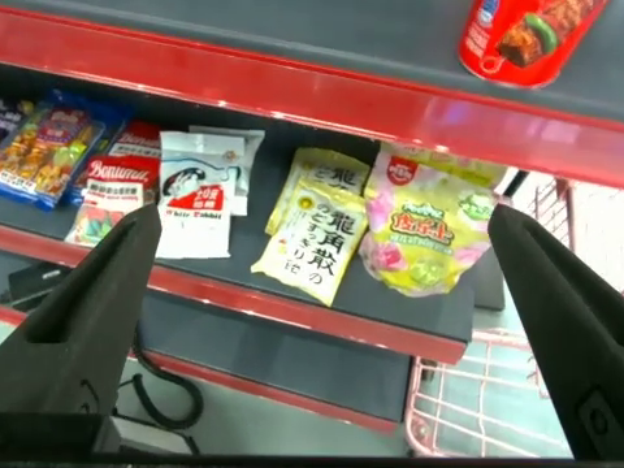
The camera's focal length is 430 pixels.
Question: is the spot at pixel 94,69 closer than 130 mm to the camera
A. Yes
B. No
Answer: B. No

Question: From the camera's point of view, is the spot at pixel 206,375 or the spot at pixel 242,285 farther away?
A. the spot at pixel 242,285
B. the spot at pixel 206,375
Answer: B. the spot at pixel 206,375

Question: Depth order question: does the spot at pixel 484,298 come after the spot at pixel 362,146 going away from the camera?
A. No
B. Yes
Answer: B. Yes

